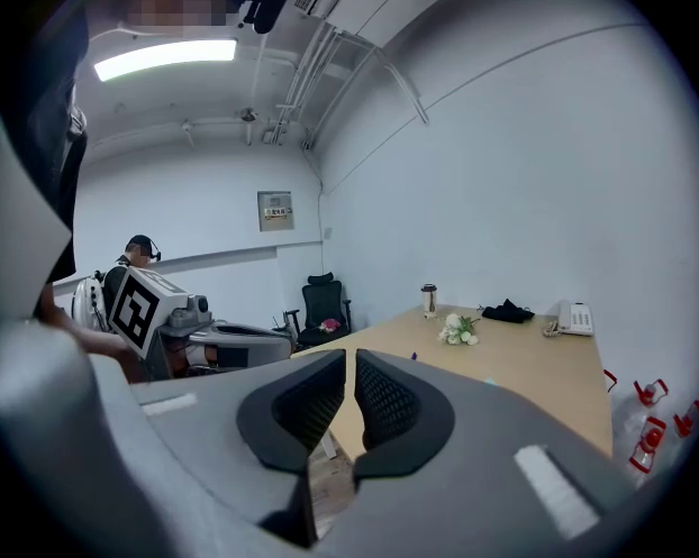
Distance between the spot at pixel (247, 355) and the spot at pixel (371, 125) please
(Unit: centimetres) About 202.3 cm
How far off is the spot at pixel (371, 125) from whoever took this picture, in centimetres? About 132.5 cm
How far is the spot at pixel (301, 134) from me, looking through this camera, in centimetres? About 216.4 cm
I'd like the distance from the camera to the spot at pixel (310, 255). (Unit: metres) About 2.533 m
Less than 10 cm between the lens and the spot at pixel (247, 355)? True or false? False
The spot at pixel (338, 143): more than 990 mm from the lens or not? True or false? True
